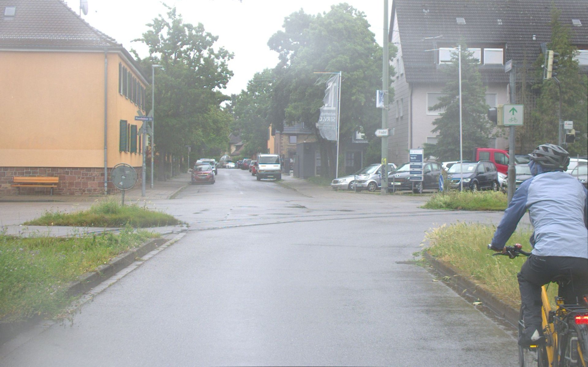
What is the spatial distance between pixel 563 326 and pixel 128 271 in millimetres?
9256

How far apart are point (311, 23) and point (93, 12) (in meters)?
22.5

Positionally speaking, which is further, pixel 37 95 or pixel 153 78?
pixel 153 78

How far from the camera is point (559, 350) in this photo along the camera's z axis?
5.82m

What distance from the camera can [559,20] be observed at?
2876 inches

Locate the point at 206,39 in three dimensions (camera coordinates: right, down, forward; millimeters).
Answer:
(-5786, -9442, 71050)

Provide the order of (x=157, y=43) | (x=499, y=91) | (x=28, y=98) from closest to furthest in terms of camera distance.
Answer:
(x=28, y=98) < (x=499, y=91) < (x=157, y=43)

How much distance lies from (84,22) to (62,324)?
40.9 metres

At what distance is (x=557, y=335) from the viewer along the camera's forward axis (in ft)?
19.6

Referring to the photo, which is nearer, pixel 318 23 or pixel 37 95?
pixel 37 95

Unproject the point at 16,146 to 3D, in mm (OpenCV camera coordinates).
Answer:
(-12554, -1513, 47874)

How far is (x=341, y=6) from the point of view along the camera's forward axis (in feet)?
222

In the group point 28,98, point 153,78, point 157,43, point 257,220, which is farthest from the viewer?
point 157,43

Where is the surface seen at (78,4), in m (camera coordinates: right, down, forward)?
(-10.11, -8.25, 49.73)

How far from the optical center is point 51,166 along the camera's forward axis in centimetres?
4806

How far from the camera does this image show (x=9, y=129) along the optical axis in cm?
4780

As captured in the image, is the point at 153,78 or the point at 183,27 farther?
the point at 183,27

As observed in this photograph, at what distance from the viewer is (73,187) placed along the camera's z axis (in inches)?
1896

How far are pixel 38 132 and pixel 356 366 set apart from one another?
1646 inches

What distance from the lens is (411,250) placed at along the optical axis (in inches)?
777

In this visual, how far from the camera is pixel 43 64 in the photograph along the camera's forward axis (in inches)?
1883

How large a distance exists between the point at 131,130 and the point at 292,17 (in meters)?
24.4

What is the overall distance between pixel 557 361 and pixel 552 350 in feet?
0.80
